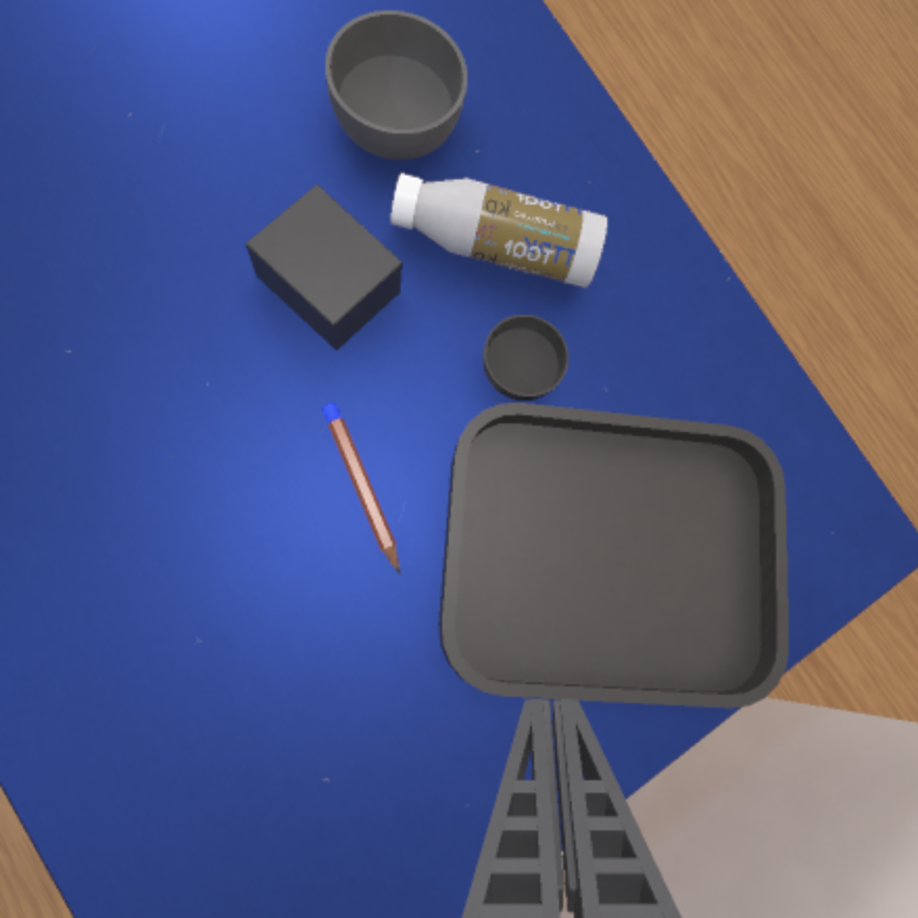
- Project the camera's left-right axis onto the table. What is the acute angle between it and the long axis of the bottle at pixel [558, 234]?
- ~12 deg
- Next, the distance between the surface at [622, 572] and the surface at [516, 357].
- ~0.148 m
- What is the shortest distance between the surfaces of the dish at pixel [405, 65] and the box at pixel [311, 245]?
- ~0.054 m
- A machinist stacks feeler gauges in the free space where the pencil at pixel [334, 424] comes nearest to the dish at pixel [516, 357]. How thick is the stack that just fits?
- ~0.089 m
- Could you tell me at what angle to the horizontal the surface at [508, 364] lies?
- ~0 deg
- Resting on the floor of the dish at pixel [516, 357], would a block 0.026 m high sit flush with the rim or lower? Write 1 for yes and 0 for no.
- 0
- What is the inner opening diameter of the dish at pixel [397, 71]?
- ~0.082 m
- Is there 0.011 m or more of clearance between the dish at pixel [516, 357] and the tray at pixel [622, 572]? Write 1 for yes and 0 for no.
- 0
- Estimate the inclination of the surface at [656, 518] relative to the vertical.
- ~90 deg
